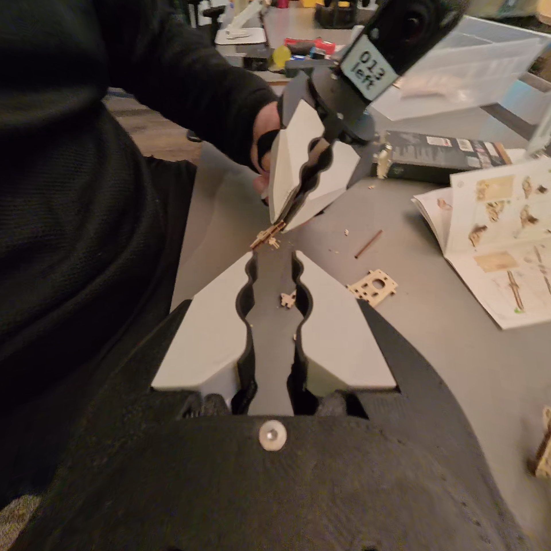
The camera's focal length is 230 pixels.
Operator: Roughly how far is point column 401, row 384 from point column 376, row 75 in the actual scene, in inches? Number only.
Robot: 9
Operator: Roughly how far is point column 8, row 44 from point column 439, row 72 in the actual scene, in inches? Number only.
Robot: 22
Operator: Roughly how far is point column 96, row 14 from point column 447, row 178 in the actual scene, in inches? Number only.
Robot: 18
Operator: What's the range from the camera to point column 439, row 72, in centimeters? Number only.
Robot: 40
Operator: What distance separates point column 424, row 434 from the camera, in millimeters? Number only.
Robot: 53
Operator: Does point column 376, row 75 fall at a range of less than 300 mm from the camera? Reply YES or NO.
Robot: YES
